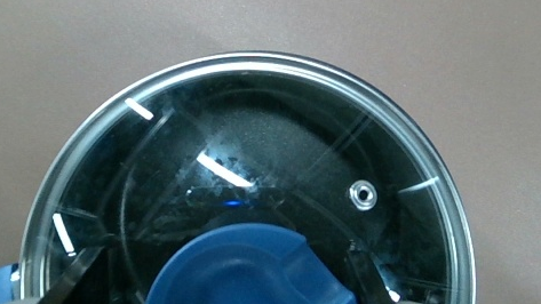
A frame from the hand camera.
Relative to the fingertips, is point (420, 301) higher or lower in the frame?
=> Lower.
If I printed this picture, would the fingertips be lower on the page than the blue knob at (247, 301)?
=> No.
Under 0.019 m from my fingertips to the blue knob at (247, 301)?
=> No.
